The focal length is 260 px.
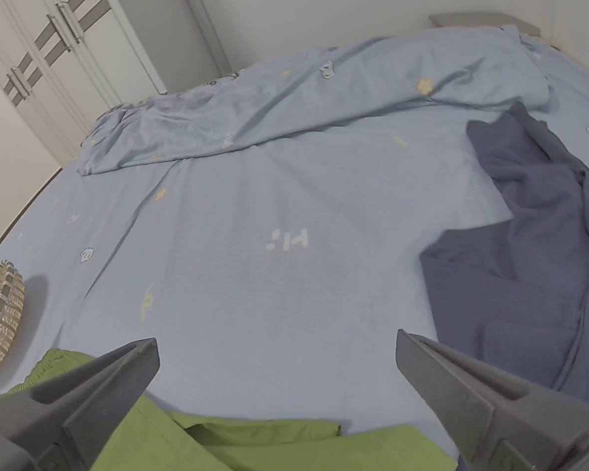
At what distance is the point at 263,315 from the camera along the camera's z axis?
25.3 centimetres

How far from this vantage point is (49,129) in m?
1.276

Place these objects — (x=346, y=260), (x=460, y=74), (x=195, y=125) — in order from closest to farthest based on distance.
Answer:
(x=346, y=260)
(x=460, y=74)
(x=195, y=125)

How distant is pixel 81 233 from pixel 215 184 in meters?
0.352

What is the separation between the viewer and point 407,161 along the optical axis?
33.2cm

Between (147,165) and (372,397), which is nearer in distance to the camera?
(372,397)

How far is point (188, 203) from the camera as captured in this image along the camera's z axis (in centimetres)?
40.9

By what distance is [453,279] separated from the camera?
21.5cm

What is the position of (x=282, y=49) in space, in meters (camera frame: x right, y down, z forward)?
(-0.051, -1.019, 1.202)

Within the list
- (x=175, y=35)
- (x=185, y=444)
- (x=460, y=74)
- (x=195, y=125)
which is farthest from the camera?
(x=175, y=35)

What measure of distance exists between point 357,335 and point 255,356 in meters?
0.094

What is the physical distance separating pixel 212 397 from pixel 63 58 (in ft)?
5.512

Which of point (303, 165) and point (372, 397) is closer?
point (372, 397)

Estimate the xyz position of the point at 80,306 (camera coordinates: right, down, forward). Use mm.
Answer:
(-336, 121, 321)

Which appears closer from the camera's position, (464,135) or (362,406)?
(362,406)

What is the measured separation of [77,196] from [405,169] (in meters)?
0.851

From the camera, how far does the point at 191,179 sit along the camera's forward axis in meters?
0.456

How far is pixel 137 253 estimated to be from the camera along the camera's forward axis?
362 millimetres

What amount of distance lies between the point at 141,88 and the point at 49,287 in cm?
105.5

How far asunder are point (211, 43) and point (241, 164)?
130.3 cm

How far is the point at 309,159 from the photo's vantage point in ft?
1.282

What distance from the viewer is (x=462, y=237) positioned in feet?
0.779

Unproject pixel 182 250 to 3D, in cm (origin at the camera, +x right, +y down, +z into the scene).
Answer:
(-15.6, 2.2, 34.1)
